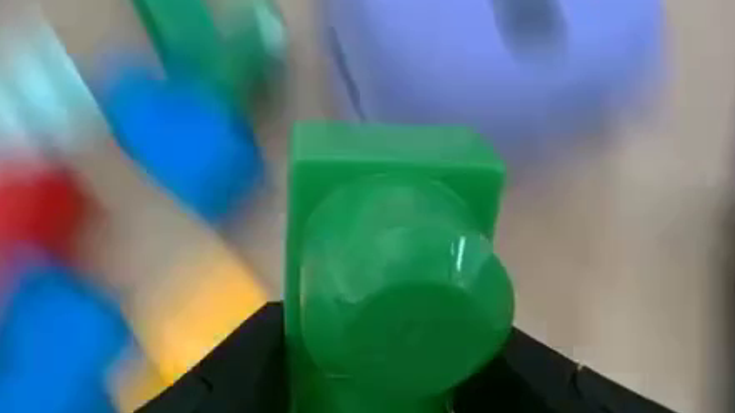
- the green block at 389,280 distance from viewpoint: 0.067 m
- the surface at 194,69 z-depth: 0.185 m
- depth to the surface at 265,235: 0.202 m
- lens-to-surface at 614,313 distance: 0.205 m
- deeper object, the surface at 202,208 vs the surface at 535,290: The surface at 535,290
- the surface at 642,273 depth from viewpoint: 0.210 m
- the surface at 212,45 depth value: 0.187 m
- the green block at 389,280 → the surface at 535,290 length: 0.152 m
